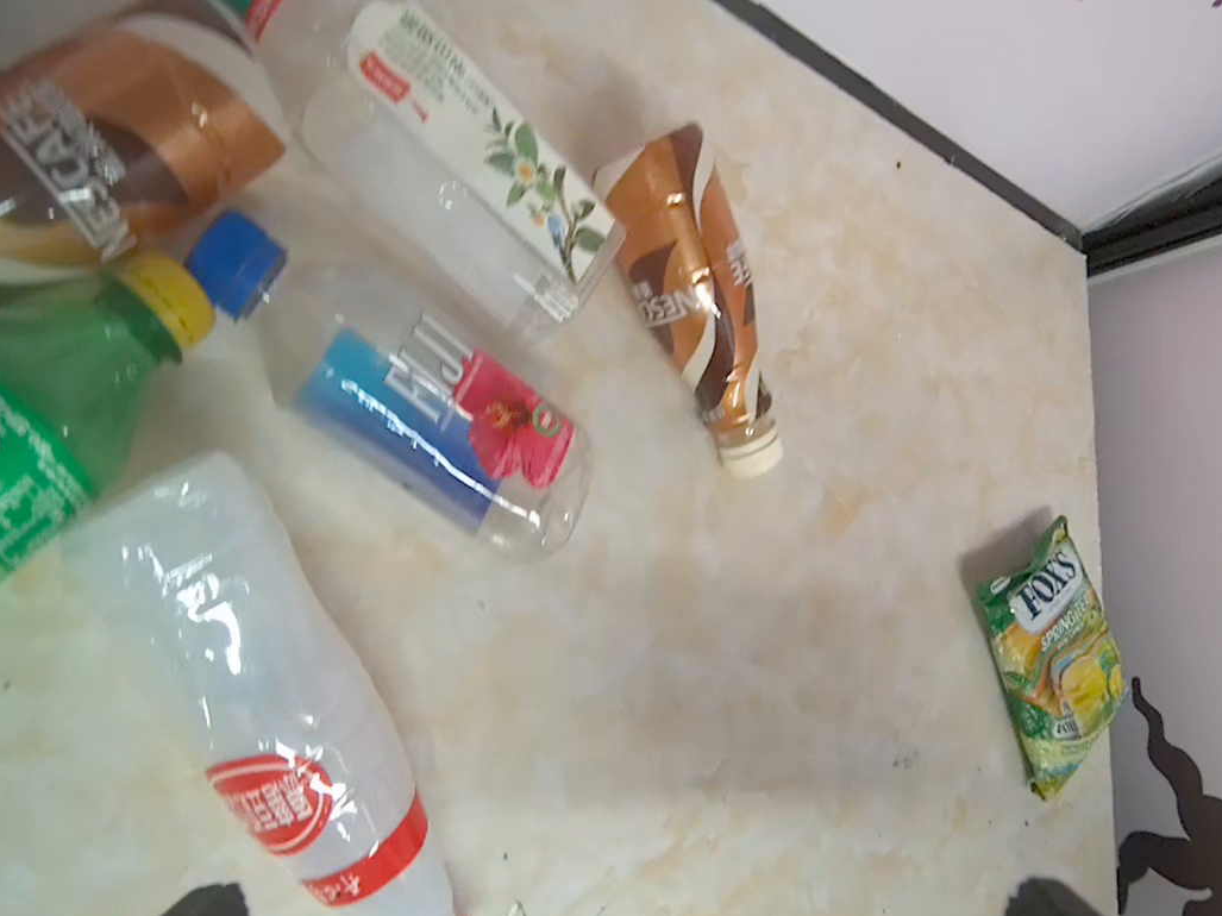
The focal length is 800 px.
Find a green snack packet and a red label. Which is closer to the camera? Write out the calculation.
Green snack packet: pixel (1063, 684), depth ≈ 56.0 cm
Red label: pixel (277, 794), depth ≈ 24.8 cm
Compare the depths: 24.8 < 56.0
Closer to the camera: red label
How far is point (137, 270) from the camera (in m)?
0.251
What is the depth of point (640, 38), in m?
0.442
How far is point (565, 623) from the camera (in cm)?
37.1
